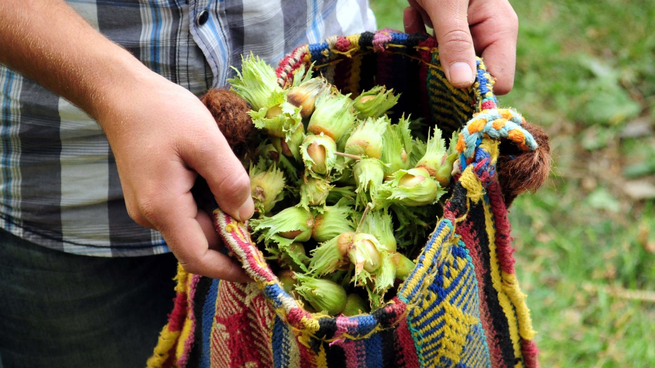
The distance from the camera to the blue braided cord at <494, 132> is 0.81 meters.
